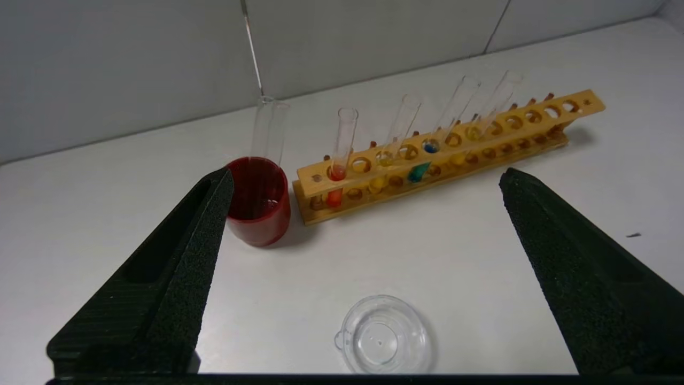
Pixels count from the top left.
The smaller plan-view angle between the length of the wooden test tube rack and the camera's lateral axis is 21 degrees.
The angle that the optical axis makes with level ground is 61 degrees.
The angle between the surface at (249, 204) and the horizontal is 63 degrees.
